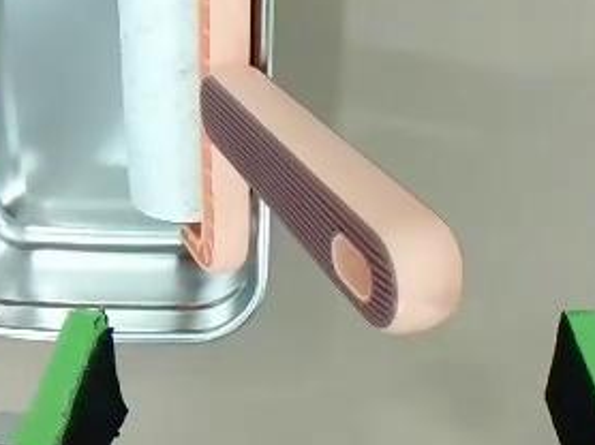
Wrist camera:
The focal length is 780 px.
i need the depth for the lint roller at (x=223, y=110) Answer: 21.1 cm.
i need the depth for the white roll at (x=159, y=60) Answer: 23.3 cm.
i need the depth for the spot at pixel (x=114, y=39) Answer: 27.6 cm.
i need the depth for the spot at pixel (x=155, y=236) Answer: 31.2 cm.
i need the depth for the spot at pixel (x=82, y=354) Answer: 12.9 cm.
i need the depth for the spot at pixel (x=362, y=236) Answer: 15.0 cm.
